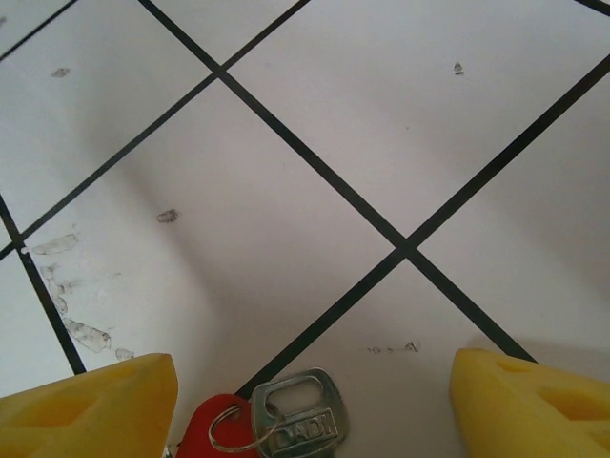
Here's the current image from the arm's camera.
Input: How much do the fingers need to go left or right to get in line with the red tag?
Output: 2.1 cm left
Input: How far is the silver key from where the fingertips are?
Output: around 1.7 cm
